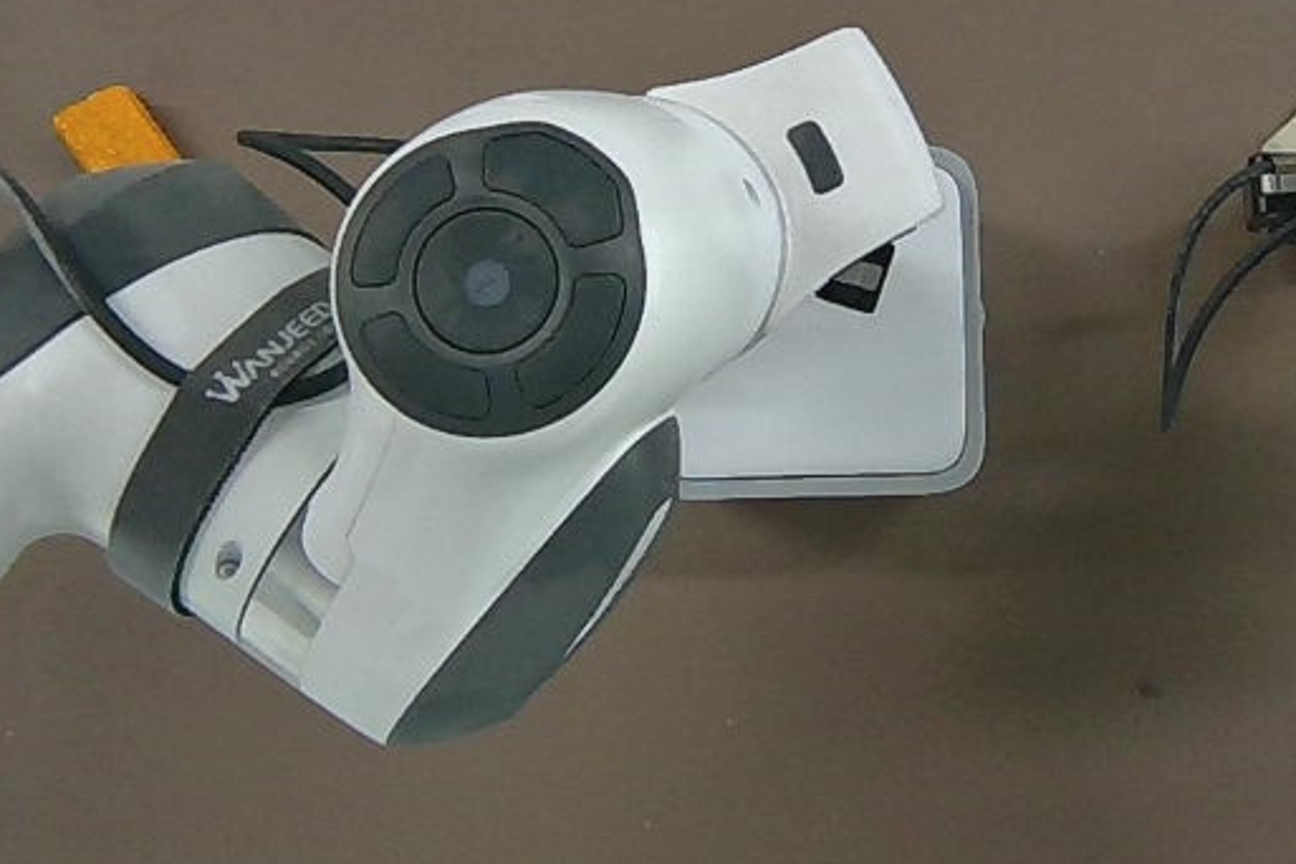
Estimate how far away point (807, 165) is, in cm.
50.9
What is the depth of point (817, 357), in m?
0.727
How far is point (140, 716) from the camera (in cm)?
83.1
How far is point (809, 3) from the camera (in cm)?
87.3
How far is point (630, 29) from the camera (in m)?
0.873
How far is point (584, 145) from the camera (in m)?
0.385
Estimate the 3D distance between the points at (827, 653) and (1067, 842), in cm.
14.4
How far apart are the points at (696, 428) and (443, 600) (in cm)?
31.7
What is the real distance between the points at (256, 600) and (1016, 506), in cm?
48.0
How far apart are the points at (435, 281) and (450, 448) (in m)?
0.038
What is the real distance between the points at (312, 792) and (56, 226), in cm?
48.7
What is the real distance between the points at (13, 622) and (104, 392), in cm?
48.8
